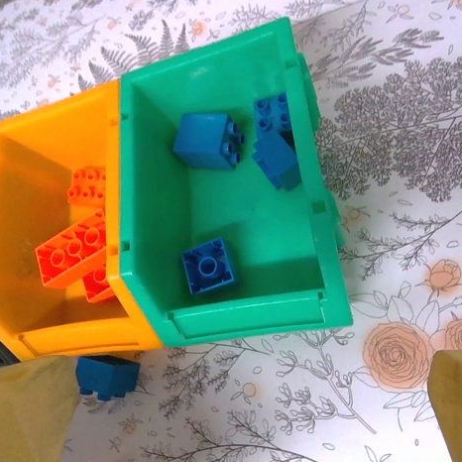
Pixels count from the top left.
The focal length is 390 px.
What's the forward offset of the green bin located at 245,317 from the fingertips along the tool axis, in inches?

Estimated 4.5 inches.

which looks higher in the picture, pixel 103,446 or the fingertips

The fingertips are higher in the picture.

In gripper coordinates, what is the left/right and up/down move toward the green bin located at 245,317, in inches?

The gripper should go 0.1 inches to the left and 3.0 inches down.

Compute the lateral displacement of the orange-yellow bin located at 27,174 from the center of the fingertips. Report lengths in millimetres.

Something like 177 millimetres to the left.

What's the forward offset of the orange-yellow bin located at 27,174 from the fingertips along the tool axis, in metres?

The orange-yellow bin located at 27,174 is 0.229 metres ahead.

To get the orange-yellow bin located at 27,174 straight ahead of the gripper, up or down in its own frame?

Shift down.

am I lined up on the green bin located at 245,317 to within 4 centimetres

No

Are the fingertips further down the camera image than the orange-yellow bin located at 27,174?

Yes.

